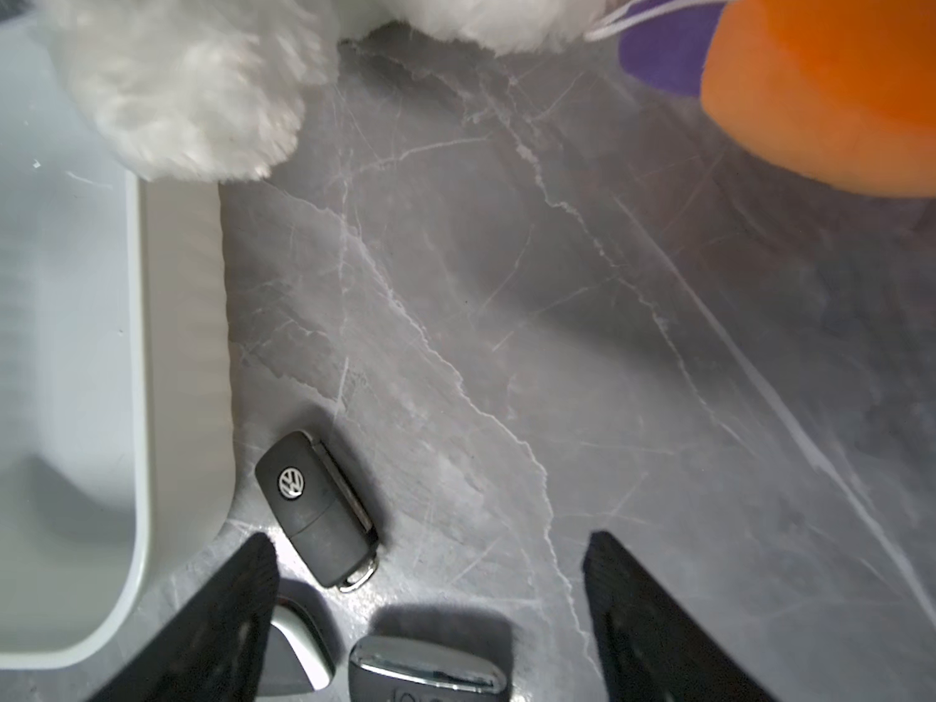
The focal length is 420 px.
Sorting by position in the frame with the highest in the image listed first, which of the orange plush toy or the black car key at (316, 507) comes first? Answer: The orange plush toy.
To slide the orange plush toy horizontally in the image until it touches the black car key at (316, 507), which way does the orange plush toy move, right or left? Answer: Left.
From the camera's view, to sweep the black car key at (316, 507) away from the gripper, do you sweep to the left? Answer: Yes.
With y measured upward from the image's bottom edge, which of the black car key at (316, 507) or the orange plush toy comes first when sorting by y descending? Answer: The orange plush toy.
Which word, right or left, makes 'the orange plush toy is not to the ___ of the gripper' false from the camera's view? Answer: Right.
